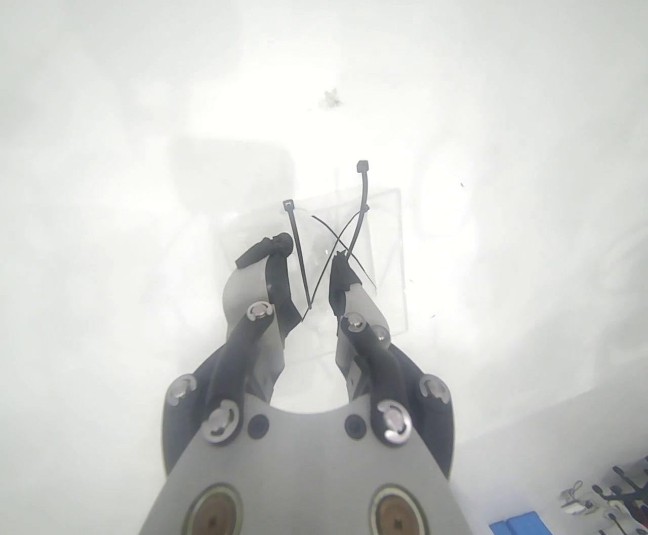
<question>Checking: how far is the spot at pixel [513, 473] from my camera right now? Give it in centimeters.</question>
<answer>37.7</answer>
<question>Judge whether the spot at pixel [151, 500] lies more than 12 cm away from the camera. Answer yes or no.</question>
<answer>yes</answer>
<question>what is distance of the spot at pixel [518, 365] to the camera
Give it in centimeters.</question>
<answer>25.0</answer>
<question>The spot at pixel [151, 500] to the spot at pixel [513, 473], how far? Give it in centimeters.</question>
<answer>53.6</answer>
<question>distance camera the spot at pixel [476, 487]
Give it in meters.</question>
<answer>0.379</answer>
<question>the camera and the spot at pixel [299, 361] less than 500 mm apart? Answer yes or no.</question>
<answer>yes</answer>
